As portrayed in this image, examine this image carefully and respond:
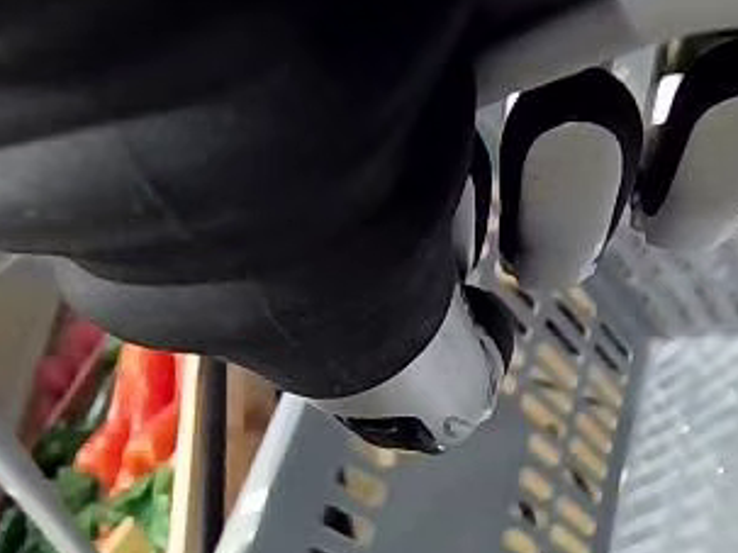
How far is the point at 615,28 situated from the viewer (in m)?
0.068

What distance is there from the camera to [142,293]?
2.73 inches

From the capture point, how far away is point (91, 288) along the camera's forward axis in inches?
2.77

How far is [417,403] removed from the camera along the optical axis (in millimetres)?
99

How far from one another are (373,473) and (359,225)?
185mm

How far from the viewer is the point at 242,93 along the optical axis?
0.052 metres

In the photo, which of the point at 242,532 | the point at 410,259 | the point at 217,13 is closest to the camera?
the point at 217,13

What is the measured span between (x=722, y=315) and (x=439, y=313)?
0.931ft

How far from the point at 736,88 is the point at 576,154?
0.020 m

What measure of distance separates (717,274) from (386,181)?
296mm

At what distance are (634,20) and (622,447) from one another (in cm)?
29.1

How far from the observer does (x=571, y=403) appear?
0.315 metres

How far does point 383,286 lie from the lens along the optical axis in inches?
2.78

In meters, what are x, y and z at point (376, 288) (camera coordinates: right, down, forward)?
(0.001, 0.001, 0.070)

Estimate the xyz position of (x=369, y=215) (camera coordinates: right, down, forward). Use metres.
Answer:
(0.000, -0.005, 0.064)

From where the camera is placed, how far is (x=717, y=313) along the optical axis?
0.325 meters

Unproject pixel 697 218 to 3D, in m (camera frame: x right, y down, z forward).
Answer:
(0.047, -0.008, 0.104)

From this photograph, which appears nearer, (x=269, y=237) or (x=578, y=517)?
(x=269, y=237)

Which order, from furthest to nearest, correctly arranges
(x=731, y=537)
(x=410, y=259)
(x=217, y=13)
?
(x=731, y=537) > (x=410, y=259) > (x=217, y=13)

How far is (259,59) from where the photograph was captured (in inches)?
2.00

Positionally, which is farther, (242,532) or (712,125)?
(242,532)

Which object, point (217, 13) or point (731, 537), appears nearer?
point (217, 13)
